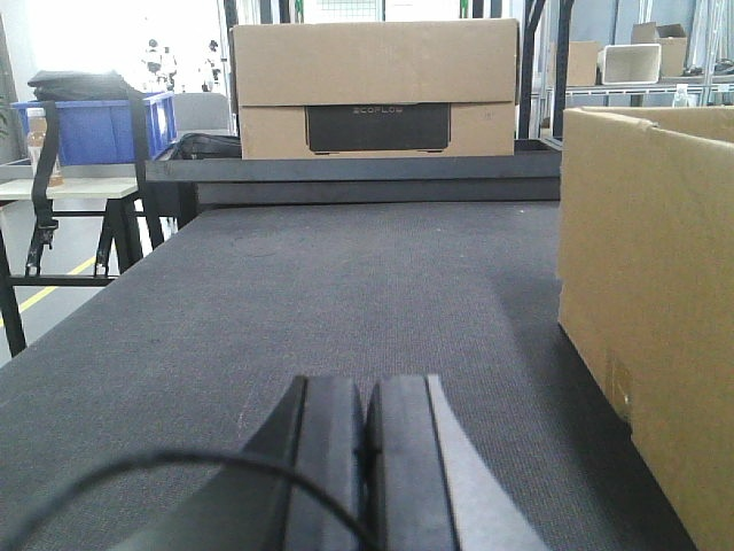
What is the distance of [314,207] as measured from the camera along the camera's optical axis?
0.944 meters

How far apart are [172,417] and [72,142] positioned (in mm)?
1144

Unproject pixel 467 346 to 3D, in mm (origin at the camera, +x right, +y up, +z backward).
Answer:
(95, -79, -480)

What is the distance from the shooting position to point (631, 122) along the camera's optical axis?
0.327m

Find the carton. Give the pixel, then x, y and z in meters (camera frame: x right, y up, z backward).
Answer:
[653, 310], at (0.160, -0.031, -0.309)

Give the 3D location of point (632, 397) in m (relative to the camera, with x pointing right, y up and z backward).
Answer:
(0.169, -0.088, -0.350)

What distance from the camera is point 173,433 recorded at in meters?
0.381

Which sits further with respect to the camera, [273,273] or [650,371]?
[273,273]

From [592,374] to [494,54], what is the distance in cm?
62.4

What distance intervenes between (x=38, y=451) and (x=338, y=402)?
1.168 ft

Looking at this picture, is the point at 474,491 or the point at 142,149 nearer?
the point at 474,491

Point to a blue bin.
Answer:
(93, 124)

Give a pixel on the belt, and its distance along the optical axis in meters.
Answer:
(344, 286), 0.619 meters

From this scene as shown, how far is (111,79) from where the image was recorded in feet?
4.289

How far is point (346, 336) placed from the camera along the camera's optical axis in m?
0.505

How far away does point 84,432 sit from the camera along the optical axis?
38.7cm

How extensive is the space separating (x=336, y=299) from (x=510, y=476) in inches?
11.45

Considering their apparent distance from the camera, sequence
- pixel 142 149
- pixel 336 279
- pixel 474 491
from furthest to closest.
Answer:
pixel 142 149, pixel 336 279, pixel 474 491

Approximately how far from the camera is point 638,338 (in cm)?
33.3

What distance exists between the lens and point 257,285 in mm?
634
